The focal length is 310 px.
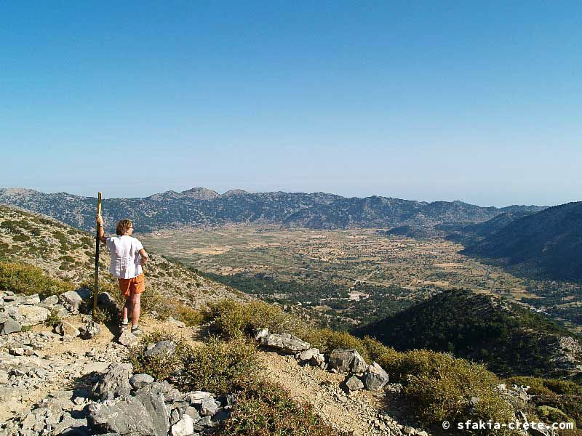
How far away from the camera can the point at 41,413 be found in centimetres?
506

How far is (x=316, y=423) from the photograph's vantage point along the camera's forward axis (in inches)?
215

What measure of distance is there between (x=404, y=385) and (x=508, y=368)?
87.4 ft

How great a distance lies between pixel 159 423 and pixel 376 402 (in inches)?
206

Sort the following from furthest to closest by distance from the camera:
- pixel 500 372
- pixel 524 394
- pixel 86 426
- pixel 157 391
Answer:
pixel 500 372 → pixel 524 394 → pixel 157 391 → pixel 86 426

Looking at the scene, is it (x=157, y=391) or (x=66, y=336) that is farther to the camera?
(x=66, y=336)

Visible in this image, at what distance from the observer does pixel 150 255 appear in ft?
155

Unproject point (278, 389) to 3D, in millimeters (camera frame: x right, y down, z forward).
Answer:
(-251, 3388, 6078)

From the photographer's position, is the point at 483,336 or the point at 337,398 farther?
the point at 483,336

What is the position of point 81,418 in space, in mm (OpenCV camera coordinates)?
(-3448, 3293, 5070)

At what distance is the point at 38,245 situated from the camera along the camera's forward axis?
1233 inches

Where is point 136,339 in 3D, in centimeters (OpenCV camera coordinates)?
(-416, 328, 830)

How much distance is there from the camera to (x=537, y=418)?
27.5 ft

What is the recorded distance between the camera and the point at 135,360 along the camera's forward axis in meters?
6.50

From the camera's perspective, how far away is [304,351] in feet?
30.7

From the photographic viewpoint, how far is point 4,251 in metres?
27.1

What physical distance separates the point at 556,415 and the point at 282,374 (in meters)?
8.53

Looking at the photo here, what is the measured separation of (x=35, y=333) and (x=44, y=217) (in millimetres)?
49828

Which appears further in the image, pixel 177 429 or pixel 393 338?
pixel 393 338

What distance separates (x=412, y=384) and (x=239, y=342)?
4.49 meters

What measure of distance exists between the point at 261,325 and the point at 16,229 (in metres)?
36.4

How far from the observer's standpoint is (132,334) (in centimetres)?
841

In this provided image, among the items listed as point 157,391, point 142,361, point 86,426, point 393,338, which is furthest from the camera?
point 393,338
